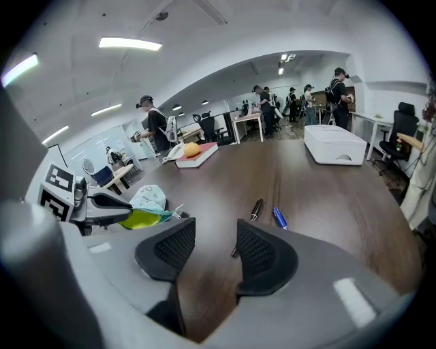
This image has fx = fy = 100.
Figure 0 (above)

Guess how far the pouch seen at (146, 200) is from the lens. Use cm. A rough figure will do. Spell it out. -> twenty-seven centimetres
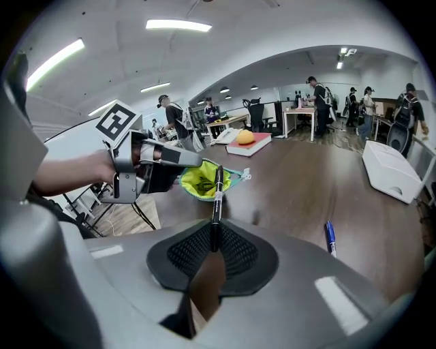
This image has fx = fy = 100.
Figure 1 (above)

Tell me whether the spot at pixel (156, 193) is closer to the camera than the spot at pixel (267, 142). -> yes
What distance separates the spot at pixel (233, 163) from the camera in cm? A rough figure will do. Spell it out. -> fifty centimetres
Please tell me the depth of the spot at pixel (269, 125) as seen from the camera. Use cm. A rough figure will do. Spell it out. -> one hundred sixty-three centimetres
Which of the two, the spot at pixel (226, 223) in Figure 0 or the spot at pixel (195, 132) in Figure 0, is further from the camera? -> the spot at pixel (195, 132) in Figure 0
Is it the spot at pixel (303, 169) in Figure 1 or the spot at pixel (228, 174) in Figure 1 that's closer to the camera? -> the spot at pixel (228, 174) in Figure 1
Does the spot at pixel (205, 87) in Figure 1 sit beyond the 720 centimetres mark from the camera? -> no
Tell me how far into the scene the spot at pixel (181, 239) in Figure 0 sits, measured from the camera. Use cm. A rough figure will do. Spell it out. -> seven centimetres
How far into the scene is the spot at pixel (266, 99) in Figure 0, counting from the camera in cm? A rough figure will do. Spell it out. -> two hundred forty-nine centimetres
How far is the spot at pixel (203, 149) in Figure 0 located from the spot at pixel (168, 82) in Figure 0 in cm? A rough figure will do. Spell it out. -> three hundred seventy-nine centimetres
